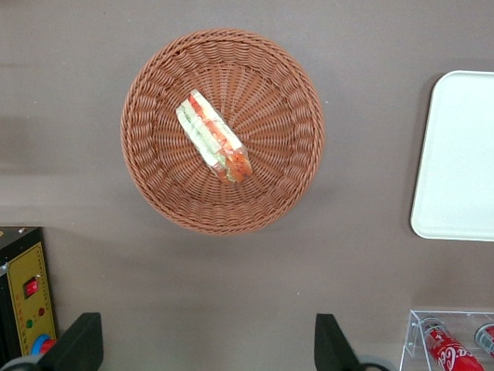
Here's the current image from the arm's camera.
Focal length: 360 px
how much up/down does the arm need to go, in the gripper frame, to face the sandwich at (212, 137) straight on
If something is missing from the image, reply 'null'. Up: 85 millimeters.
